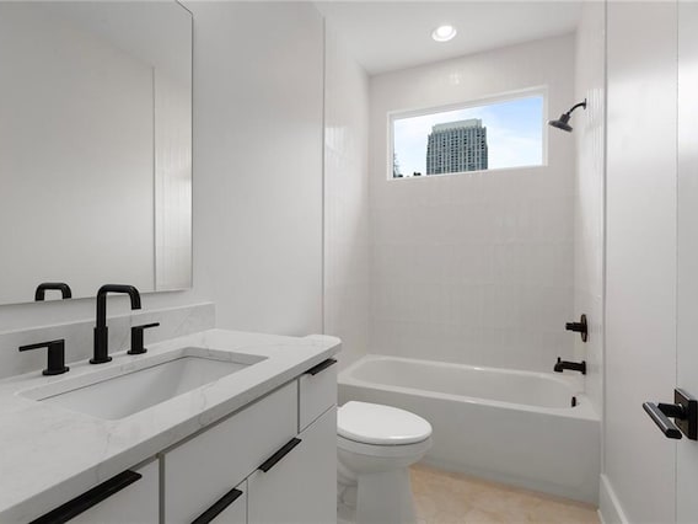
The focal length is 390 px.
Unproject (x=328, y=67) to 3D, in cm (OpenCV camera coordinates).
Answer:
(-13, -127, 255)

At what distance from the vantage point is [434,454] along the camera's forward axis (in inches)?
89.9

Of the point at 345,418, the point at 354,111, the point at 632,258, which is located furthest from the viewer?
the point at 354,111

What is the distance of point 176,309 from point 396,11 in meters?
2.18

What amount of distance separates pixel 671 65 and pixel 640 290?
0.71 meters

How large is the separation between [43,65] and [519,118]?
2.84 meters

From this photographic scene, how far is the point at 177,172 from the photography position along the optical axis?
1.38 metres

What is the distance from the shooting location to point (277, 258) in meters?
2.00

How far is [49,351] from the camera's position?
939 millimetres

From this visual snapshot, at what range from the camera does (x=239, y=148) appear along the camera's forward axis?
67.0 inches

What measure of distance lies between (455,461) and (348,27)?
2765 mm

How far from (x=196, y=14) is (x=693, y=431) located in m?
1.86

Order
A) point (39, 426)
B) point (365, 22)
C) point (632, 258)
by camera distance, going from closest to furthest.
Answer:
point (39, 426) → point (632, 258) → point (365, 22)

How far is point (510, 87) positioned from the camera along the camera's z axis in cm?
282

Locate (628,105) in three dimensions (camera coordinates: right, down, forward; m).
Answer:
(1.05, -0.59, 1.48)

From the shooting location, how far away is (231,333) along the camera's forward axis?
1423 millimetres

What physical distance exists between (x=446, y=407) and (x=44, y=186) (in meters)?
2.11

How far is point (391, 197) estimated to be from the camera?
10.5ft

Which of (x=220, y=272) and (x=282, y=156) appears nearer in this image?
(x=220, y=272)

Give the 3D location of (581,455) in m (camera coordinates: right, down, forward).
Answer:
(1.18, 0.98, 1.98)

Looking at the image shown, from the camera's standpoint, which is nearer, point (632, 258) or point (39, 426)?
point (39, 426)

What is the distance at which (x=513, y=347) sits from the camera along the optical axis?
9.23 ft
